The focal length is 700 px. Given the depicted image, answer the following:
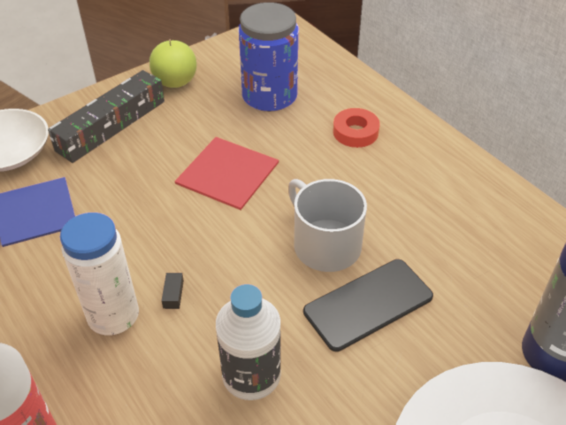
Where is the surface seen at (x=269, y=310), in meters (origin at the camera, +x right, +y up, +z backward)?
(-0.013, -0.096, -0.691)

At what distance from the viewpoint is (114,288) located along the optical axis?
74.5 cm

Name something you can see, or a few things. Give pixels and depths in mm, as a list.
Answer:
- box [106, 116]: 1008 mm
- jar [99, 273]: 718 mm
- mug [327, 213]: 911 mm
- tile [34, 211]: 931 mm

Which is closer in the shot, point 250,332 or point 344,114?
point 250,332

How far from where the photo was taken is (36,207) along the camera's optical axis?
93.6cm

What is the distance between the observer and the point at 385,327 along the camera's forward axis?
31.93 inches

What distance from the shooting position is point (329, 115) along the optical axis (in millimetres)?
1071

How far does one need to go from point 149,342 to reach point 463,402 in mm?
350

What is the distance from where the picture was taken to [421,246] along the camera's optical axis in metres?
0.893

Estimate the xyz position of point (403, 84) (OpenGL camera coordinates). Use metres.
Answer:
(0.244, 0.258, -1.422)

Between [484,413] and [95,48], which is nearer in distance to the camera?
[484,413]

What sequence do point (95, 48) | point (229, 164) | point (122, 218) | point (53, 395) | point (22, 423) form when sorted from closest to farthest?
1. point (22, 423)
2. point (53, 395)
3. point (122, 218)
4. point (229, 164)
5. point (95, 48)

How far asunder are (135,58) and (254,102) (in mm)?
790

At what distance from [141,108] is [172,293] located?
1.158ft

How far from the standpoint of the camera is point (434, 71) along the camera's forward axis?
1328 mm

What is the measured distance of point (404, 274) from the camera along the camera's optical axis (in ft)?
2.799

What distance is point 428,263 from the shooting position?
0.875 m

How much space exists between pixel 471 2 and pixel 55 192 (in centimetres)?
73.7
